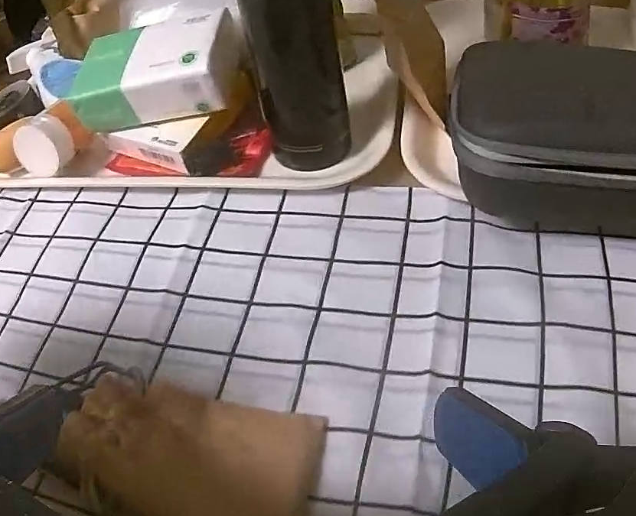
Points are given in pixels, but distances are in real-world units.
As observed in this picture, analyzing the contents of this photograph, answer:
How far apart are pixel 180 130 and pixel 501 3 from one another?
0.305m

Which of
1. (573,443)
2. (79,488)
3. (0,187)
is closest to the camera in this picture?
(573,443)

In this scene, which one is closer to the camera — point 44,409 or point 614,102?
point 44,409

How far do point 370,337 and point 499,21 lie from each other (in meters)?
0.322

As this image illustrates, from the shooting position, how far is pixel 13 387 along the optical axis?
0.350 meters

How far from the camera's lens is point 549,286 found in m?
0.344

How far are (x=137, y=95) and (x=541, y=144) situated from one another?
11.89 inches

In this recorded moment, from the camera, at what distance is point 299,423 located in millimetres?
308

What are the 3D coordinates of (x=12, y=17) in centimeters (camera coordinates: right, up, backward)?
(-52.1, 42.3, -83.4)

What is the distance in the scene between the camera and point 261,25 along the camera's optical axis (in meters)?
0.360

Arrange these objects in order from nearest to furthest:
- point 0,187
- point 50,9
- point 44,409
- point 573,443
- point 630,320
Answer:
point 573,443, point 44,409, point 630,320, point 0,187, point 50,9

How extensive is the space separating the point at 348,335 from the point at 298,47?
19.3 cm

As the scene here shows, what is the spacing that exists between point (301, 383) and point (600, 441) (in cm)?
17.5

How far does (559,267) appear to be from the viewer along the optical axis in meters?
0.351

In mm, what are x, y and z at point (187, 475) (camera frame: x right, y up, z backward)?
(-66, -115, -282)

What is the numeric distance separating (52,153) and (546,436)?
0.463m

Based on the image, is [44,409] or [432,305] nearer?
[44,409]

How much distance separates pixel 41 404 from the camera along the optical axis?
112mm

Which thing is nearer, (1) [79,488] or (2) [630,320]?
(1) [79,488]

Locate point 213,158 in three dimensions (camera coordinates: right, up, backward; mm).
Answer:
(-82, 79, -448)

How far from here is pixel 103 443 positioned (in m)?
0.283

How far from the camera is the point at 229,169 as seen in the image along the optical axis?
1.469 feet

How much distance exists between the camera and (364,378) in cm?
32.4
